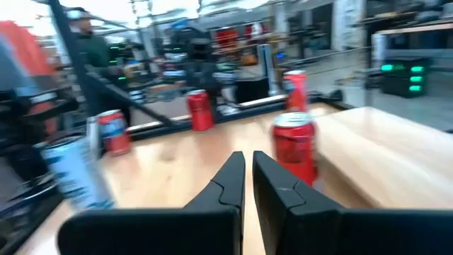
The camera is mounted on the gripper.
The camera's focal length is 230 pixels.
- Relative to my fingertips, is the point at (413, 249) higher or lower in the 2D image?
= lower
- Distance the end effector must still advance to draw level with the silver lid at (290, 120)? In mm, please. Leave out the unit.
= 219
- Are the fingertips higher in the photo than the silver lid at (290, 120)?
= no
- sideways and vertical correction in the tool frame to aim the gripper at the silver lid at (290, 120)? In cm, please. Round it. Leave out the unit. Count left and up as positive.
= (-8, -5)
